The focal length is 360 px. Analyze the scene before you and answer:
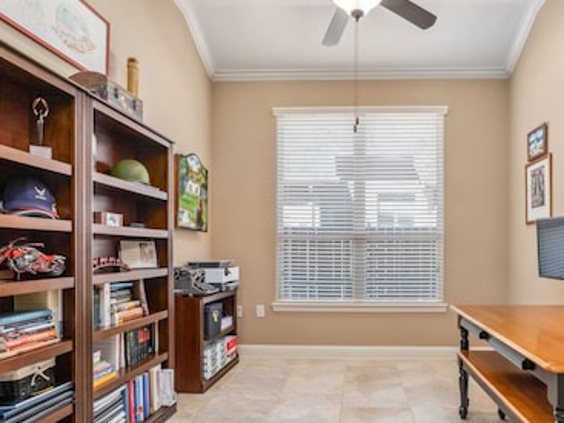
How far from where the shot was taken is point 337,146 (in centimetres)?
376

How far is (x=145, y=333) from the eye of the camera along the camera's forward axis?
2416 millimetres

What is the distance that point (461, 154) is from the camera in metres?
3.48

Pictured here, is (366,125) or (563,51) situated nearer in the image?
(563,51)

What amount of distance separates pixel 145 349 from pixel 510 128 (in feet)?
12.2

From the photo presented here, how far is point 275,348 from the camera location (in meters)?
3.65

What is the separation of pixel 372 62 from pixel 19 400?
3.61 m

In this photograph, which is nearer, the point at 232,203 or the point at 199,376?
the point at 199,376

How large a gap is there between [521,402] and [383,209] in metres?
2.45

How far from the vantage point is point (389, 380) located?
2.78 m

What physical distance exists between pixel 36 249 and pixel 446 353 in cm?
331

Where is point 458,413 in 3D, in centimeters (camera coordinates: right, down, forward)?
(119, 135, 208)

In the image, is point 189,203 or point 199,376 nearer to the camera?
point 199,376

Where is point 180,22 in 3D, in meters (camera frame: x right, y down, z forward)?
(-0.78, -1.57, 3.51)

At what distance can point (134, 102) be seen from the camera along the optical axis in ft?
8.11

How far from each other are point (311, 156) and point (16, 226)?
2.67 m

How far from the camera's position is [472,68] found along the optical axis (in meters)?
3.49

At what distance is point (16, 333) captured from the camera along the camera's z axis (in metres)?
1.58

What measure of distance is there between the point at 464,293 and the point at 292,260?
182cm

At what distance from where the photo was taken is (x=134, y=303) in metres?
2.33

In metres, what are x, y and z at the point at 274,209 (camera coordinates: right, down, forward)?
(-0.02, 0.01, 3.87)
